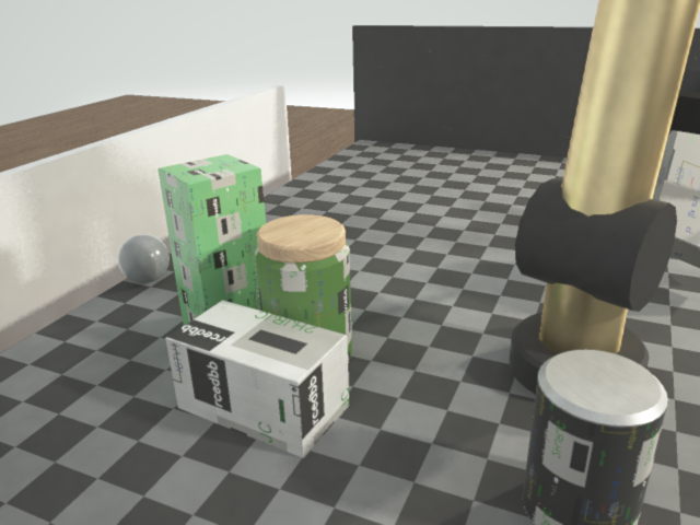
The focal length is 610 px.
### From this vantage point, how far off is the box @ 213,231? In centimetres, please.
55

### Find which of the can @ 592,440 and point 199,276 lies farther from the camera.
point 199,276

### At what distance from the camera does the ball @ 143,258 appear? In centimetres, please.
72

### How far back from the lens is point 667,198? In centimetres, please.
68

